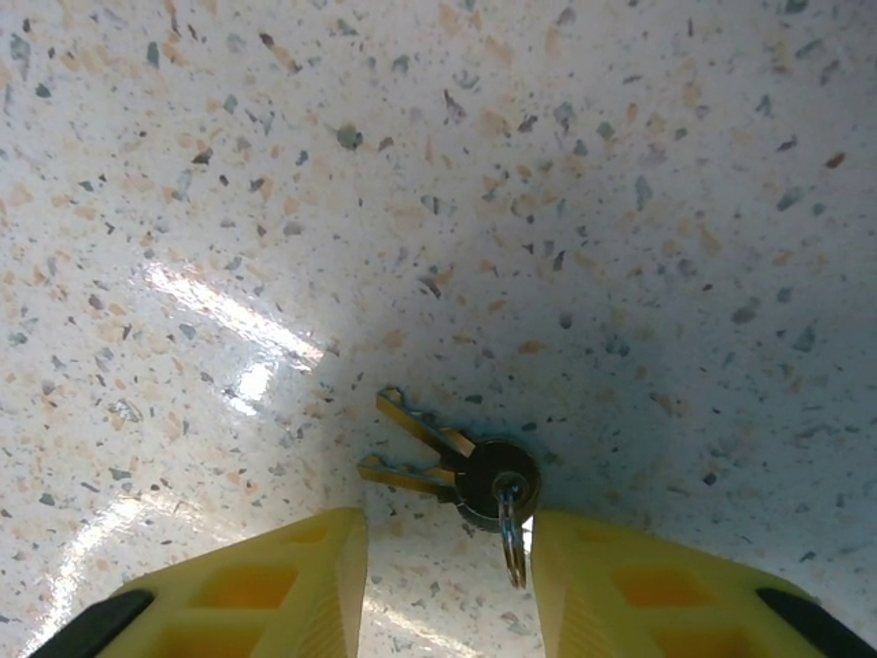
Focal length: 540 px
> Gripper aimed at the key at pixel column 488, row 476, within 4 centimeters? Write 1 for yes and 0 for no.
1
